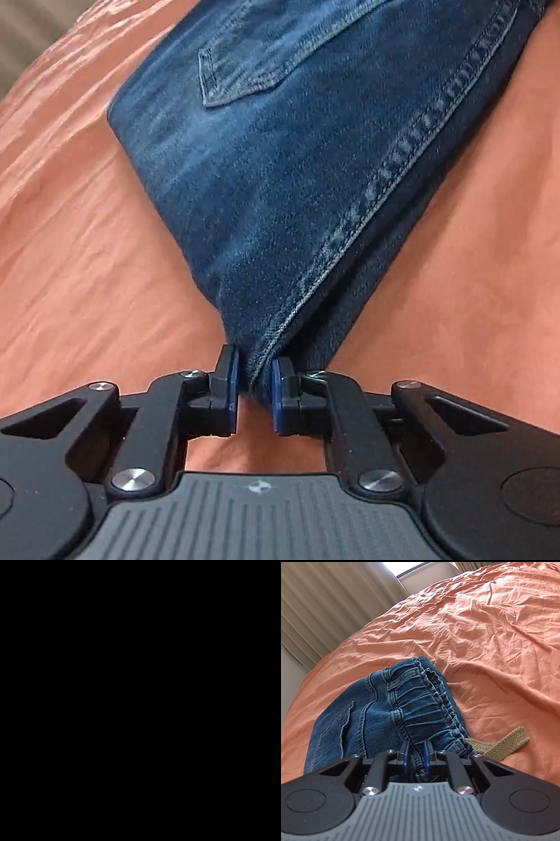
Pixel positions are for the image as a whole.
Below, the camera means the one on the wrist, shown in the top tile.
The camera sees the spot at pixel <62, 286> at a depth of 264 millimetres.
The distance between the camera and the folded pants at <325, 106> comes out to 186 millimetres.
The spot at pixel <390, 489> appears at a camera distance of 61 millimetres.
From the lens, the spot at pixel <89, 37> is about 613 millimetres away.
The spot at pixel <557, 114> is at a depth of 143 millimetres.
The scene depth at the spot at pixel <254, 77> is 230 millimetres.
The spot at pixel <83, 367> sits 215 millimetres from the camera.
